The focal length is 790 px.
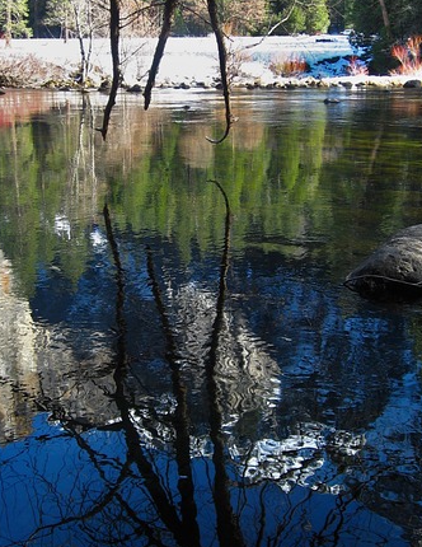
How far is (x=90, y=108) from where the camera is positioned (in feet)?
79.4

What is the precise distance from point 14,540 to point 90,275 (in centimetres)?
355

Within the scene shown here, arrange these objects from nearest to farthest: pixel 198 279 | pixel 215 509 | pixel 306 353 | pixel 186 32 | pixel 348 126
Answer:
pixel 215 509, pixel 306 353, pixel 198 279, pixel 348 126, pixel 186 32

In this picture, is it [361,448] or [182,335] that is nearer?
[361,448]

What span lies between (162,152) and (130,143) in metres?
1.74

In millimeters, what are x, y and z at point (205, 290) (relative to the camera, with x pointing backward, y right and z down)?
(-5949, -44, 129)

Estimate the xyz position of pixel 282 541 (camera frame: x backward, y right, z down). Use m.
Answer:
(-2.96, 0.27, 0.99)

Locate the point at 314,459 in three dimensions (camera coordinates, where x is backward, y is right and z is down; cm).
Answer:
(-354, 46, 83)

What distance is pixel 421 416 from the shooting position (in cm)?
395

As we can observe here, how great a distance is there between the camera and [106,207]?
9.11 metres

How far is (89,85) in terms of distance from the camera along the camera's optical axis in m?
39.0

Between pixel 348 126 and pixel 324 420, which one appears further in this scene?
pixel 348 126

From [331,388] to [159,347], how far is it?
1.12 meters

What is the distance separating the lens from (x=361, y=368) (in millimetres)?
4511

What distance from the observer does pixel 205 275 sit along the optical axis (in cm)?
634

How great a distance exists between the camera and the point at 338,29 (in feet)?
260

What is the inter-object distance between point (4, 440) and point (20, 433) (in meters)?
0.09

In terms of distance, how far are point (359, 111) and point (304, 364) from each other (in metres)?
19.0

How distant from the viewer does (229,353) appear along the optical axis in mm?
4729

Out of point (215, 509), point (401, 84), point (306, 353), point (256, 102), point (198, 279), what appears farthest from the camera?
point (401, 84)

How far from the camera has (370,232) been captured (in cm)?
764

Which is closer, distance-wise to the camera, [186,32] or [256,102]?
[256,102]

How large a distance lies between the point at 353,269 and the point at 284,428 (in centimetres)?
273
